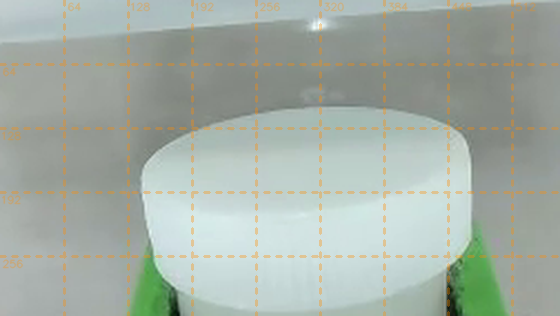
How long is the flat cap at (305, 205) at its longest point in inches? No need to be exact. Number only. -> 2
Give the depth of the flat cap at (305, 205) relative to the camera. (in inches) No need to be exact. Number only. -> 5
